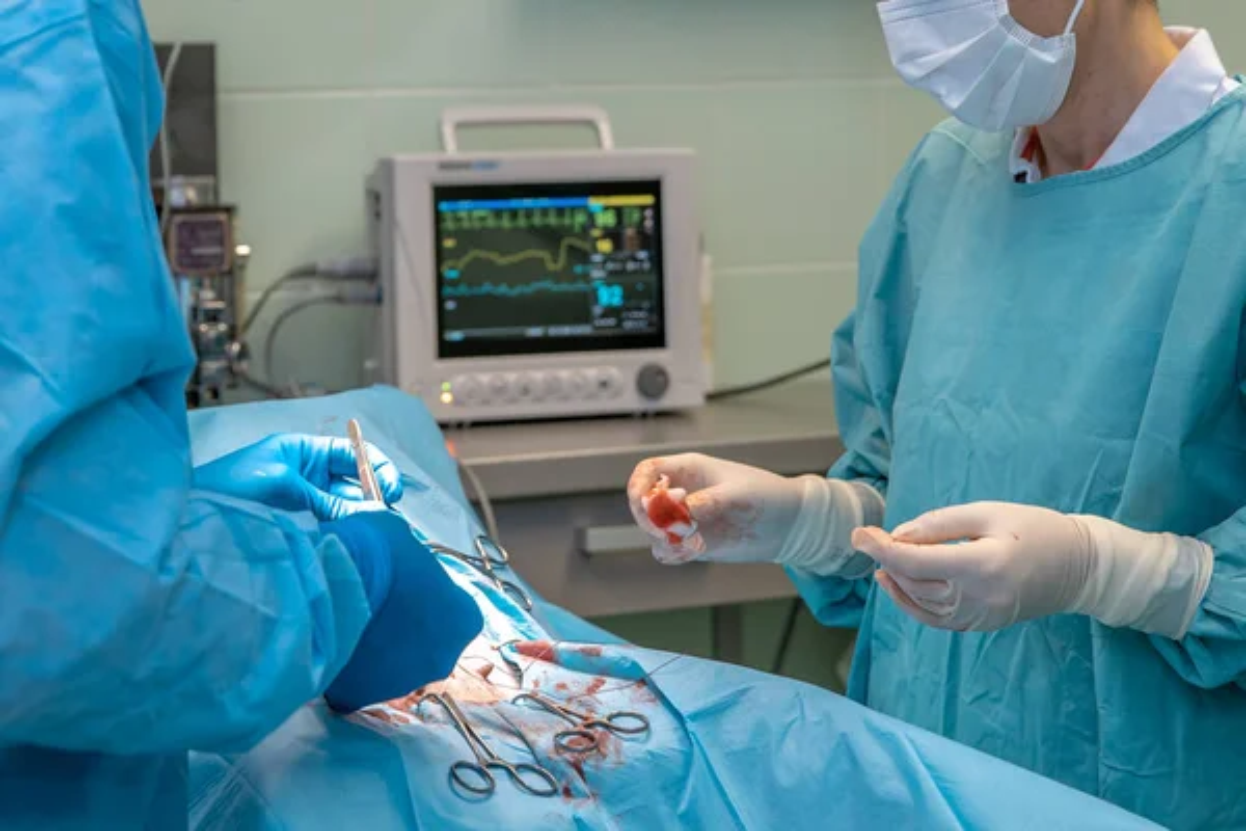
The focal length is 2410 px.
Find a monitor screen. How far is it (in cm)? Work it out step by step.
Position in the image: (549, 269)
Opposite edges: (439, 275), (661, 260)
Apparent size = √((661 - 439)² + (275 - 260)²) = 223 px
Physical size ≈ 23.9 cm
Depth = focal length × physical size / apparent size = 2410 × 23.9 / 223 = 258.3 cm
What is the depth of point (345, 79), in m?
2.729
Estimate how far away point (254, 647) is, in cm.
126.0
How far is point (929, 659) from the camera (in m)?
1.844
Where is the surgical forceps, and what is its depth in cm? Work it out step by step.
Position in the image: (489, 759)
Opposite edges: (416, 705), (553, 794)
Apparent size = √((553 - 416)² + (794 - 705)²) = 163 px
Physical size ≈ 10.0 cm
Depth = focal length × physical size / apparent size = 2410 × 10.0 / 163 = 147.9 cm
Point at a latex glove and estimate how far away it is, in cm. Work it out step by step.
Position in the image: (1037, 570)
Opposite edges: (854, 541), (1207, 582)
Apparent size = √((1207 - 854)² + (582 - 541)²) = 355 px
Physical size ≈ 24.2 cm
Depth = focal length × physical size / apparent size = 2410 × 24.2 / 355 = 164.3 cm
